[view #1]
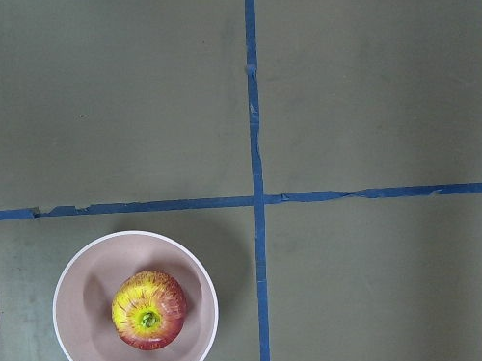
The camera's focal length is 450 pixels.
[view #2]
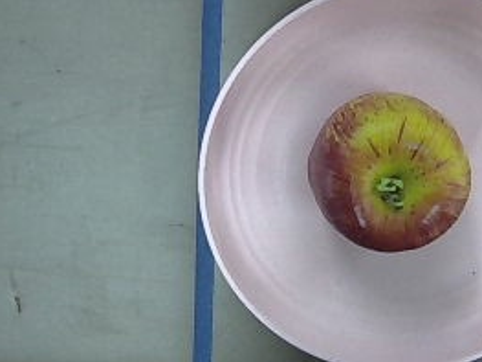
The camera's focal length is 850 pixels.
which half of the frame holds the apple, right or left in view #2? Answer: right
